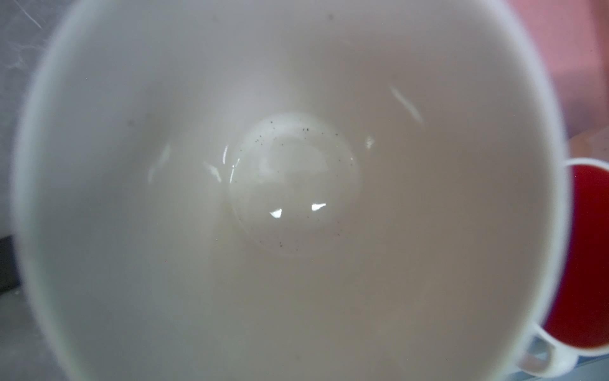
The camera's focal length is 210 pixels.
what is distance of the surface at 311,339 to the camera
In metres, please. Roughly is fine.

0.07 metres.

